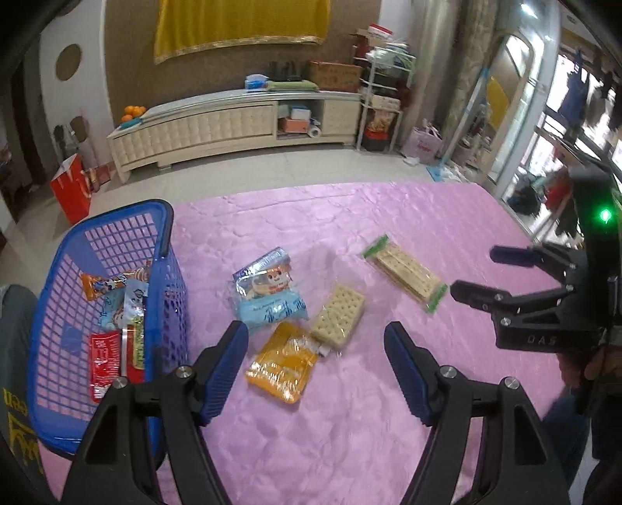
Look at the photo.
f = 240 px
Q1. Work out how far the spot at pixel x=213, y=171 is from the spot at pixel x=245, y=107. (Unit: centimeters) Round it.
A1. 45 cm

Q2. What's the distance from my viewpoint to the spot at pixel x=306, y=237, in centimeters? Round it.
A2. 38 cm

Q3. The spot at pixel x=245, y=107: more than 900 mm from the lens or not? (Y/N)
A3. Y

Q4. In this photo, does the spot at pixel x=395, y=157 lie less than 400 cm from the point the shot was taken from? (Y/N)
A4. Y

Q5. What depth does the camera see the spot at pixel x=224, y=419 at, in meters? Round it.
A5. 0.20 m

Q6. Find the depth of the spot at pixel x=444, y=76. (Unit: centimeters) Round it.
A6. 121 cm

